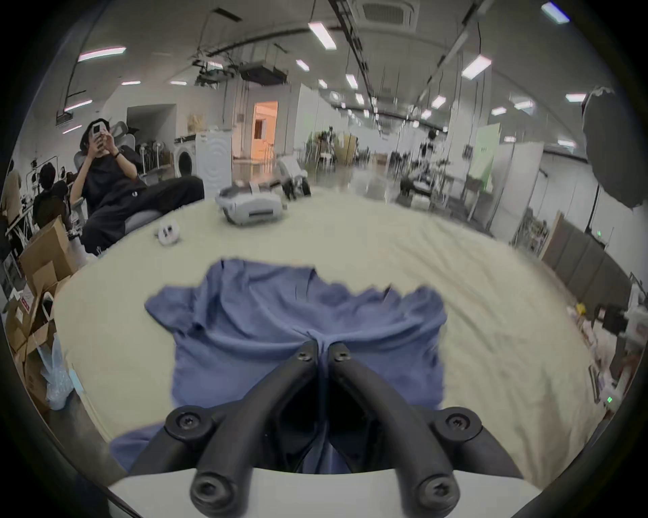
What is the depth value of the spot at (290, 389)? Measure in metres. 0.064
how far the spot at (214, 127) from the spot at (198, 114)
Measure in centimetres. 32.1
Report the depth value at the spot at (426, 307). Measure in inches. 10.3
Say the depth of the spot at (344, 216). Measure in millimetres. 662
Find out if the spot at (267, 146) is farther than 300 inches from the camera No
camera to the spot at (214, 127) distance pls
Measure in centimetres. 176.7
